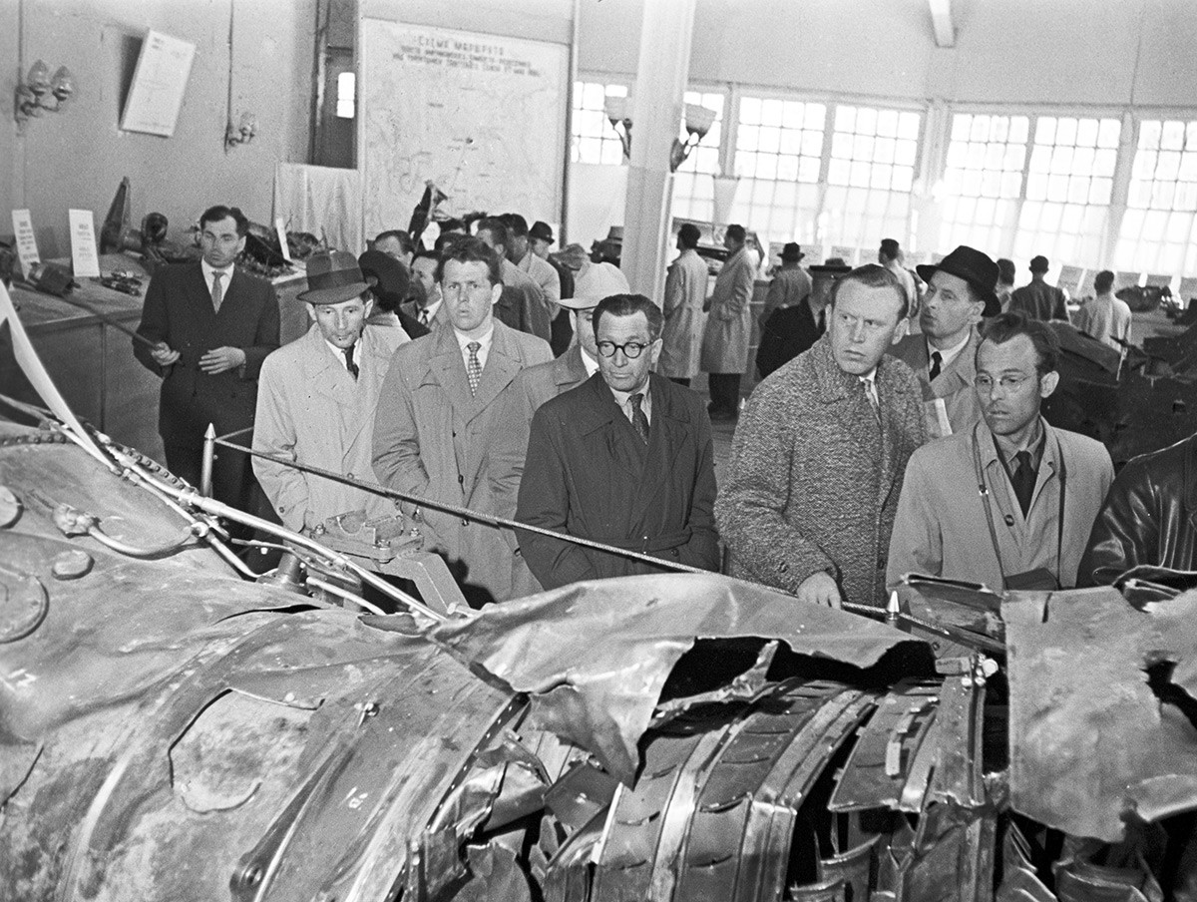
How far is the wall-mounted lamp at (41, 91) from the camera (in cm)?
441.4
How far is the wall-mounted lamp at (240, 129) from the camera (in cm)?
854.7
